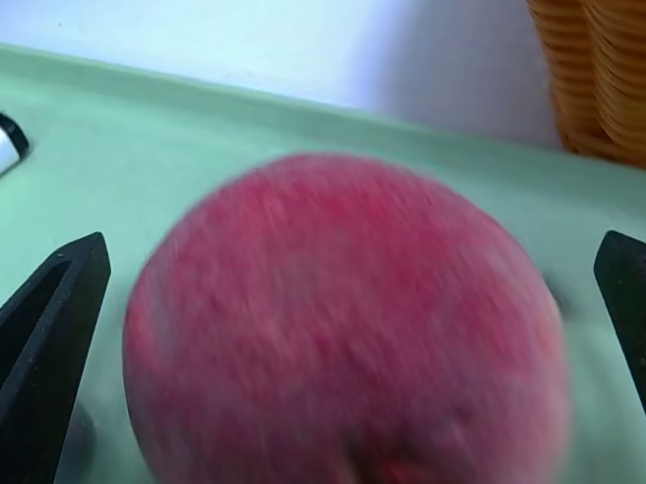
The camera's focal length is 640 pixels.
### Between the spot at pixel (390,2) and the spot at pixel (45,98), what's the distance in cm? Just the number.
13.9

### Between the spot at pixel (101,389) and the spot at pixel (370,105), what's the distance in cm? Just the number.
12.9

### Between the spot at pixel (640,17) and the spot at pixel (89,392), what's the distance in cm? Just the number.
14.1

### What is the depth value of the spot at pixel (640,17) in cm? Just the number.
11.8

